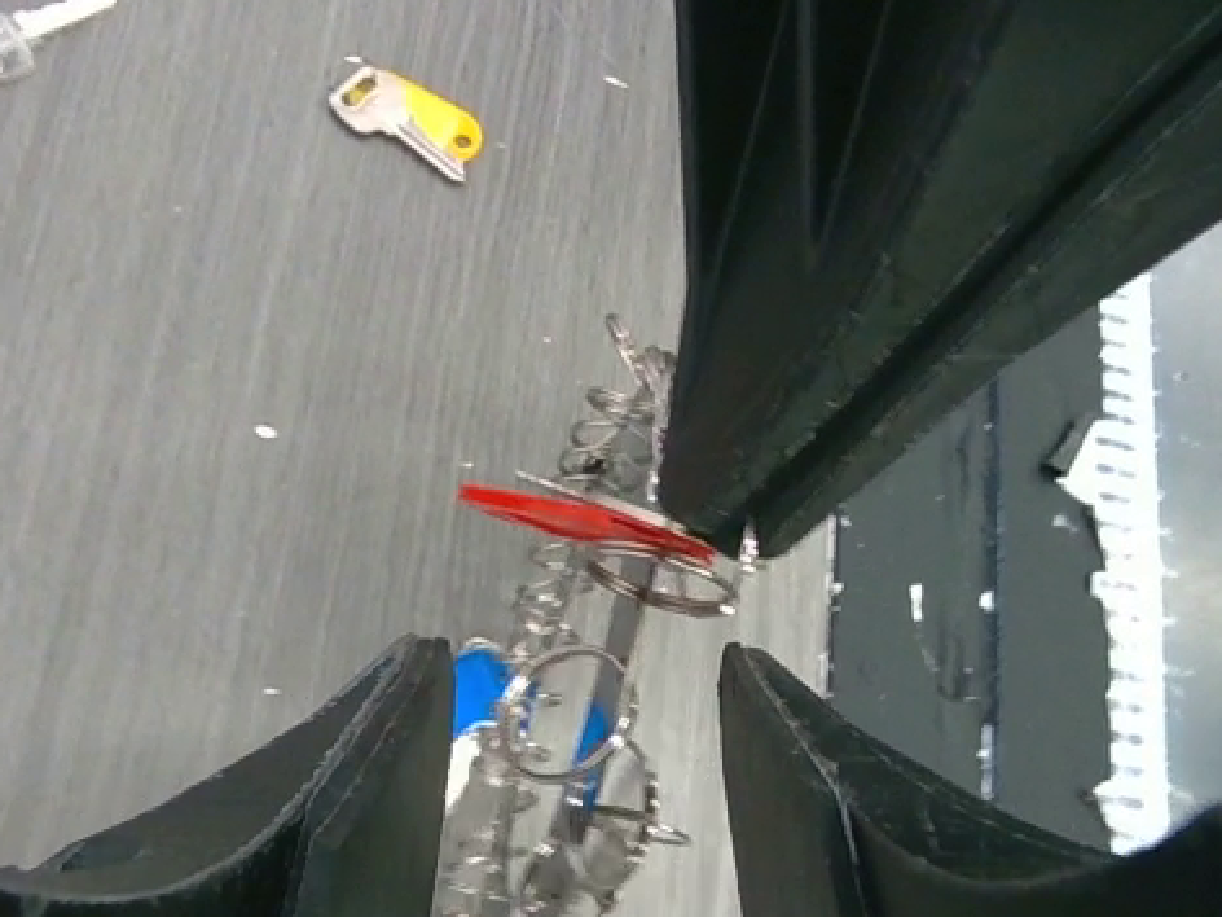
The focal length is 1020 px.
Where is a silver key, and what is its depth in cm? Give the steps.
Pixel: (371, 104)
Endpoints: (350, 80), (451, 180)
Apparent span = √((451 − 350)² + (180 − 80)²) = 142 px
True span ≈ 5.0 cm
Depth = focal length × true span ÷ apparent span = 1020 × 5.0 ÷ 142 = 35.9 cm
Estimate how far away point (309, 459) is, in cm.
31.6
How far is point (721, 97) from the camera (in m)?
0.117
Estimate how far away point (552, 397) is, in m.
0.338
